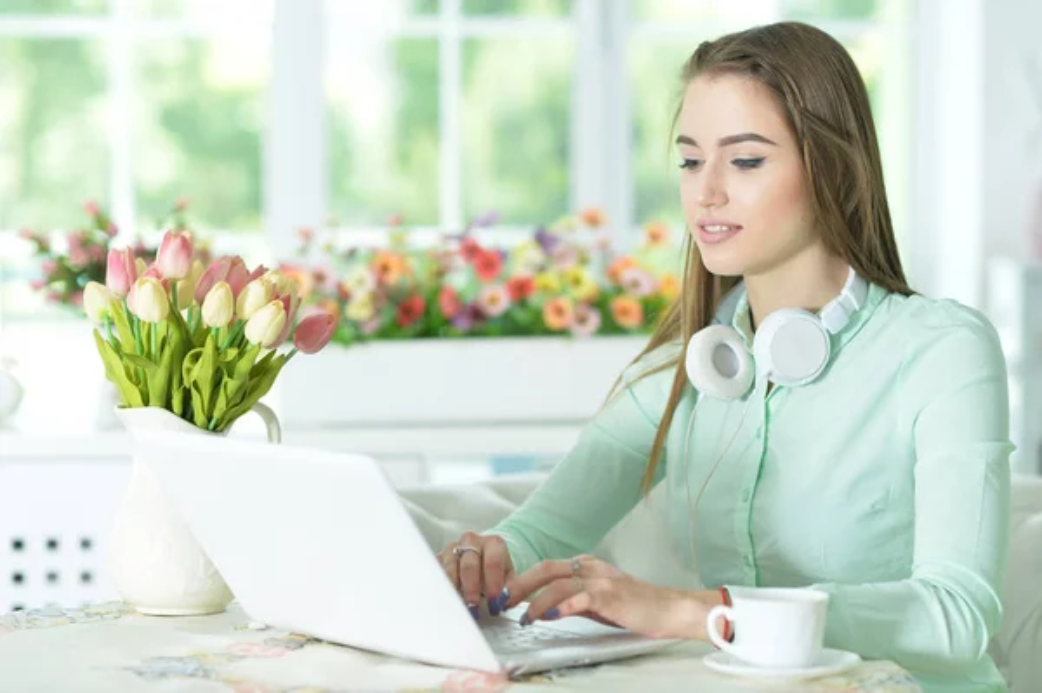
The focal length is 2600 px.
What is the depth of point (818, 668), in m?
2.061
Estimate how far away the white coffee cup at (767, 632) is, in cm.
202.9
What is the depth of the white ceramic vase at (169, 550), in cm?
251.2
